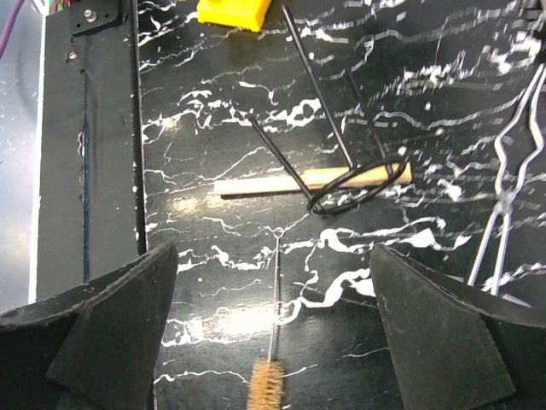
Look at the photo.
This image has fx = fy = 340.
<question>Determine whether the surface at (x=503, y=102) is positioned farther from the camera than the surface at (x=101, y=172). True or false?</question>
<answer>False.</answer>
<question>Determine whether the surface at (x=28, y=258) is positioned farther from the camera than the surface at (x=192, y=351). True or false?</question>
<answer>True.</answer>
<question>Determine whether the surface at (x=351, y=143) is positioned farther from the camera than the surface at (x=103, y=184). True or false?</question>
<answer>False.</answer>
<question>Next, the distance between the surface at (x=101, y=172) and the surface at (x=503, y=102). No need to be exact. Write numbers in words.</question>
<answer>Forty centimetres.</answer>
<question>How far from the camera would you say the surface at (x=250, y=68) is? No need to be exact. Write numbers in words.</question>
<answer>Thirty-five centimetres.</answer>
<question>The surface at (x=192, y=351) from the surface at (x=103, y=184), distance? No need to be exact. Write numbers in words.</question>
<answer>Twenty centimetres.</answer>
